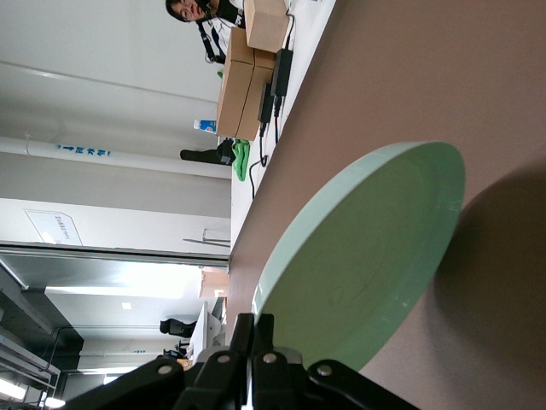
Input: Depth estimate for the green plate at x=368, y=257, please.
Output: 200 mm
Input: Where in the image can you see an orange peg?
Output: No orange peg in view, so I can't say.
